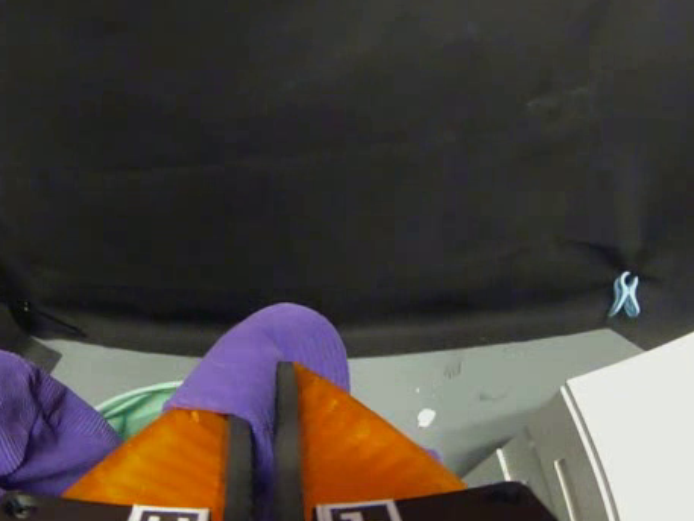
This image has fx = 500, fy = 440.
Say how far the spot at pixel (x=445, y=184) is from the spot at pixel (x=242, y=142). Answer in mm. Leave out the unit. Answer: 362
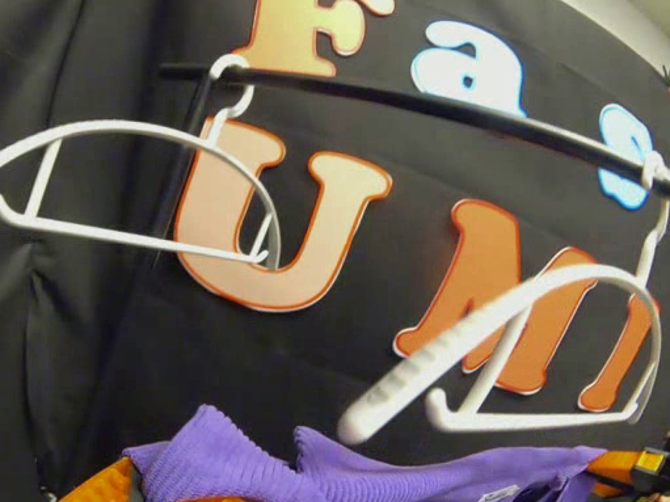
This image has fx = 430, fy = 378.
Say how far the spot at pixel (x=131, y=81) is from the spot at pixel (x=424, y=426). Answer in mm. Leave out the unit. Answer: 900
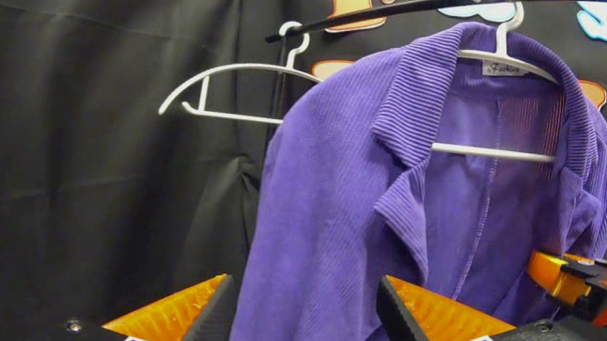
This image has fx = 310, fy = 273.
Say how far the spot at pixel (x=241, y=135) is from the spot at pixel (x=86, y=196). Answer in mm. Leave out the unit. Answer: 536
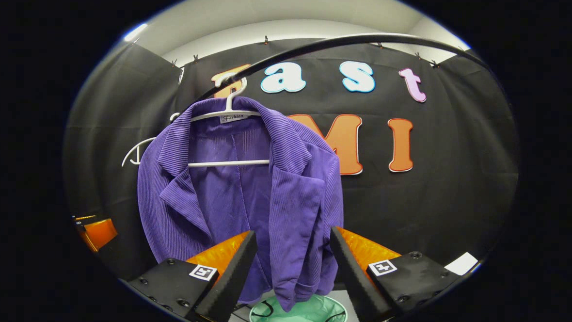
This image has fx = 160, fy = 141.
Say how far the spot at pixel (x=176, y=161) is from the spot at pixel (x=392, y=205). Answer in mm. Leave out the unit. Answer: 900
